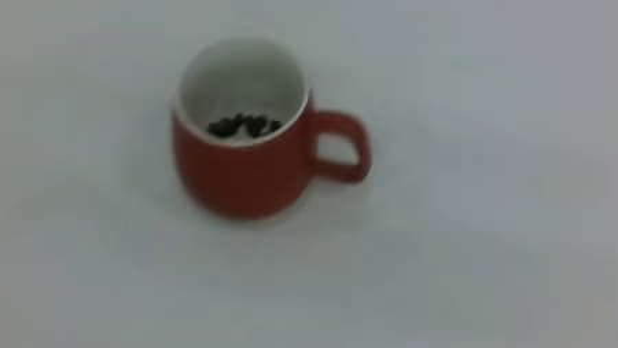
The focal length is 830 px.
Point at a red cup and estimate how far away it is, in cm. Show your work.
Position in the image: (242, 161)
Edges: (228, 40), (291, 203)
Apparent span = sqrt((291 - 228)^2 + (203 - 40)^2) = 175 px
Physical span ≈ 10.8 cm
Distance from the camera = focal length * physical span / apparent span = 830 * 10.8 / 175 = 51.2 cm
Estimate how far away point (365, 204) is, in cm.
53.8
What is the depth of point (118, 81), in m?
0.596
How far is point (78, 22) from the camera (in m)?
0.624
